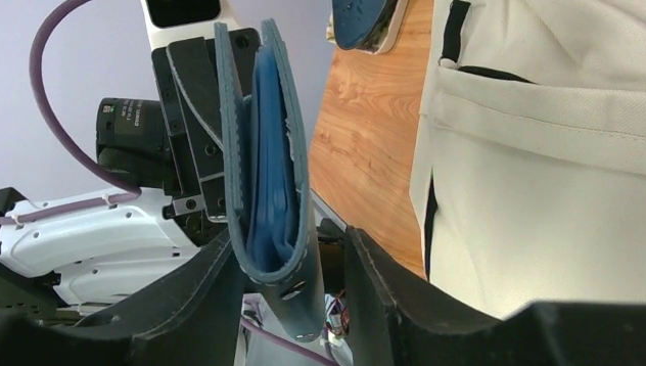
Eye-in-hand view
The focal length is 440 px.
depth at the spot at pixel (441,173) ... 33.8 centimeters
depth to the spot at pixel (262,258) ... 11.2 centimeters
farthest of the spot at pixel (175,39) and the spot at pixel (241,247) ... the spot at pixel (175,39)
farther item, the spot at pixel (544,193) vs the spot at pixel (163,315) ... the spot at pixel (544,193)
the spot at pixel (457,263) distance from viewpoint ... 33.4 centimeters
